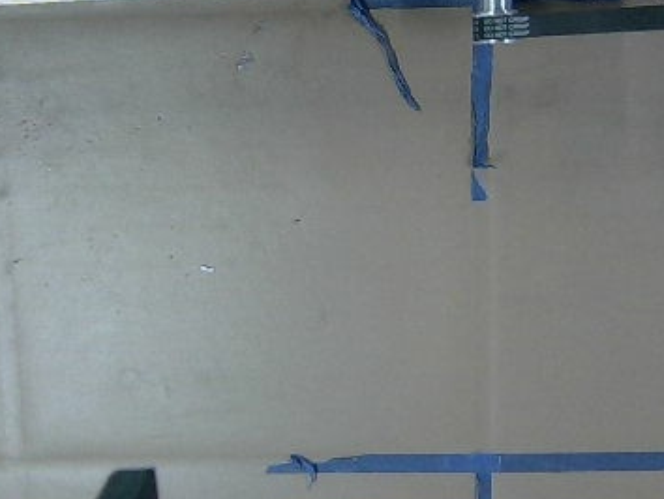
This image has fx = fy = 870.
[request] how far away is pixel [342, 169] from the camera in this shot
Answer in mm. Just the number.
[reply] 439
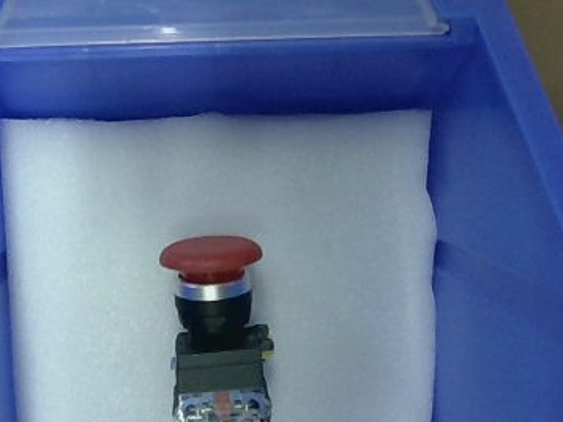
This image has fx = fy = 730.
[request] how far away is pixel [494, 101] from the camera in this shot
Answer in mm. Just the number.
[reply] 245
